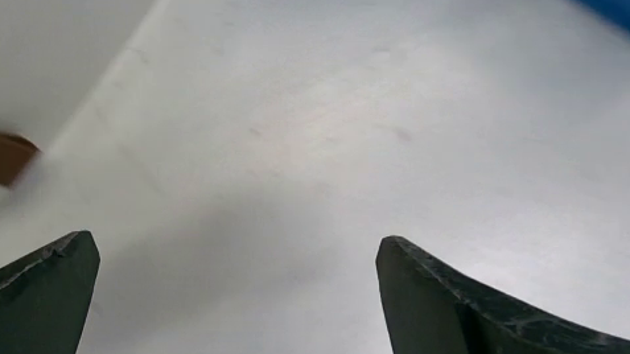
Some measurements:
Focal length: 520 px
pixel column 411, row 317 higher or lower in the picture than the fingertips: Lower.
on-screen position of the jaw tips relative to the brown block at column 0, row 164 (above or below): Below.
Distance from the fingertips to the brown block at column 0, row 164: 13.5 cm.
